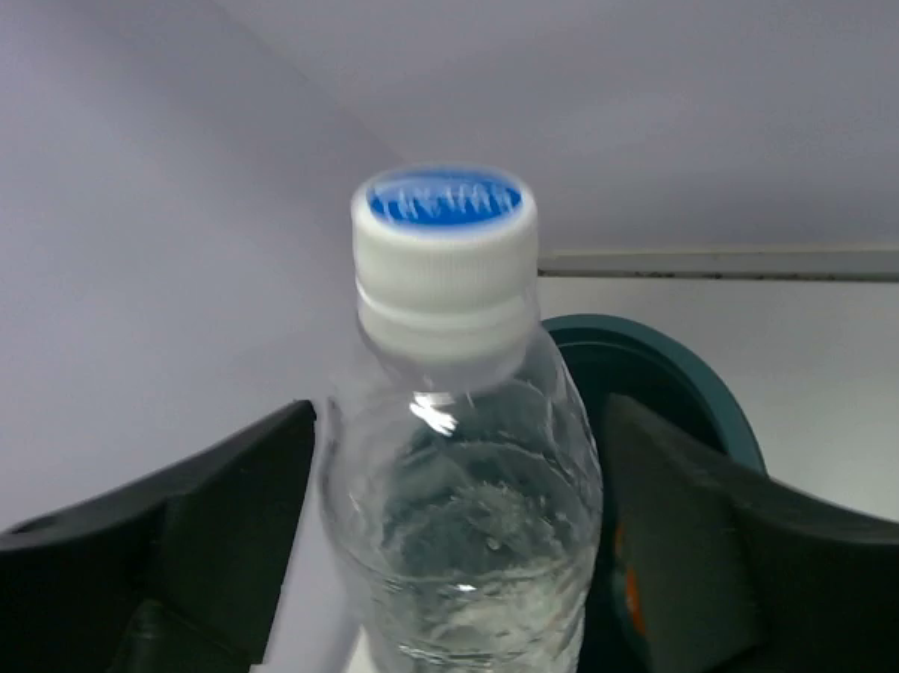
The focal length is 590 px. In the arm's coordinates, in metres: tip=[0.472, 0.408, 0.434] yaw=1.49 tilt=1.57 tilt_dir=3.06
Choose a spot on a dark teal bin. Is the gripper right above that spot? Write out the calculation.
Dark teal bin: at (680, 369)
Going straight down, the gripper lands at: (850, 661)
Gap right in the image ≈ 0.015 m, after correcting for the viewing angle (in raw pixels, the point is left of the landing spot)
Gap up in the image ≈ 0.088 m
Image right, in the arm's axes = (cos(yaw), sin(yaw)) = (cos(1.49), sin(1.49)) = (0.081, 0.997)
Image up, in the arm's axes = (-sin(yaw), cos(yaw)) = (-0.997, 0.081)
Move = gap right × image right + gap up × image up = 0.015 × (0.081, 0.997) + 0.088 × (-0.997, 0.081) = (-0.087, 0.022) m
Goal = tip + move = (0.472, 0.408) + (-0.087, 0.022) = (0.385, 0.430) m
Length of the move = √((-0.087)² + 0.022²) = 0.090 m
Lined up (within 0.02 m)? 0.090 ≥ 0.02, so no
